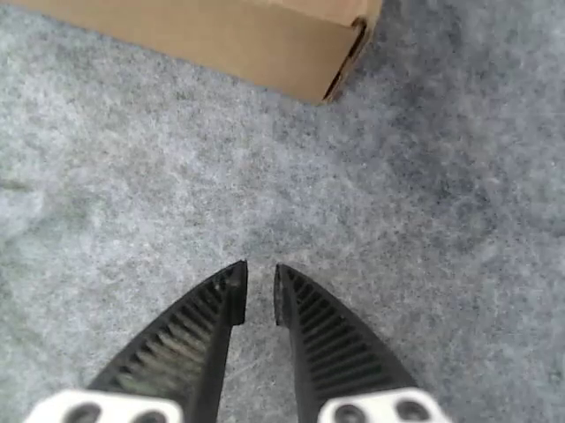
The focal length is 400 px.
Prompt: does the cardboard box near (x=222, y=36) exceed 100 millimetres in distance from the camera
A) Yes
B) No
Response: A

Prompt: How far is the cardboard box near (x=222, y=36) located from pixel (x=529, y=149)?
A) 88 millimetres
B) 200 millimetres
C) 59 millimetres
D) 133 millimetres
Response: D

Prompt: Find the real distance, not the image one, between pixel (x=493, y=223) and pixel (x=438, y=212).
A) 11 millimetres
B) 24 millimetres
C) 6 millimetres
Response: B

Prompt: In the actual world, pixel (x=436, y=212) is how far from pixel (x=496, y=167)?
A) 14 millimetres
B) 21 millimetres
C) 49 millimetres
D) 32 millimetres
Response: D

Prompt: How far is pixel (x=90, y=204) located from pixel (x=56, y=241) (millimeters)?
Response: 19 millimetres

